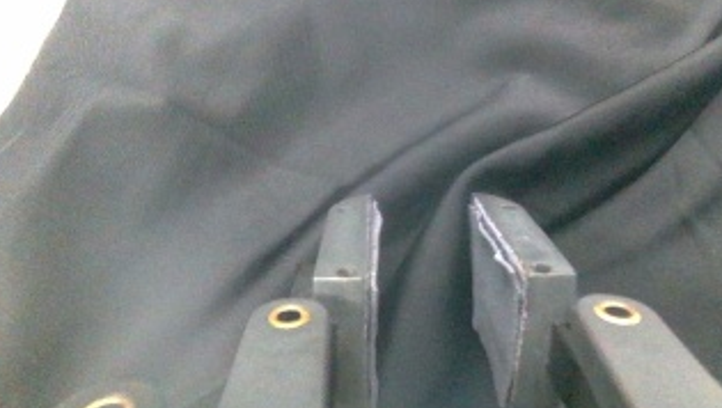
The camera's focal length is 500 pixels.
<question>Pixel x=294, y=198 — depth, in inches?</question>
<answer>4.9 in.</answer>
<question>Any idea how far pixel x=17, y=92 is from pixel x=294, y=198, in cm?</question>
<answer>9.0 cm.</answer>
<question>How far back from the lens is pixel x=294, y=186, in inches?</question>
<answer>5.0 in.</answer>
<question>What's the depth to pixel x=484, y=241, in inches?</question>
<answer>3.7 in.</answer>
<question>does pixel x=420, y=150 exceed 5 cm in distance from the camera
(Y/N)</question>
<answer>Y.</answer>
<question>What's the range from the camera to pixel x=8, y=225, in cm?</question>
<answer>12.1 cm.</answer>
